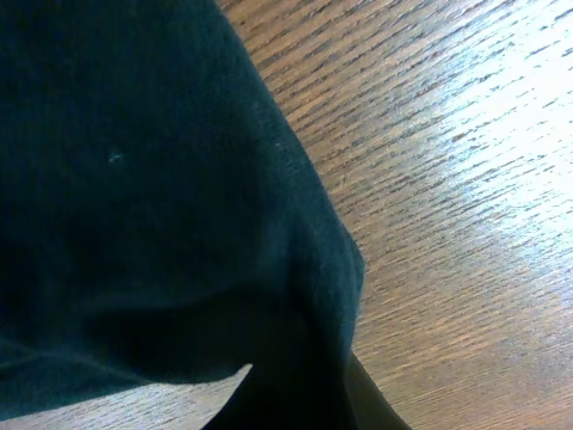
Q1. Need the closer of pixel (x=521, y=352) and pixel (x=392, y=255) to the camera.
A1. pixel (x=392, y=255)

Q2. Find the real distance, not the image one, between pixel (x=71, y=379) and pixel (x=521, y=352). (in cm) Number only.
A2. 13.1

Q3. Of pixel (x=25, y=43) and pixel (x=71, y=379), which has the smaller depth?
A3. pixel (x=25, y=43)

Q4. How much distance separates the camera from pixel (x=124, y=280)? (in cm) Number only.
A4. 9.1

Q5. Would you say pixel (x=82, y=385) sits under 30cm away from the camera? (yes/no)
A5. Yes.

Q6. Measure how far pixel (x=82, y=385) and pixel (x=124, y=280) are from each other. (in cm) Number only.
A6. 4.5

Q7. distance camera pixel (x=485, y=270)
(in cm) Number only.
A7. 9.5

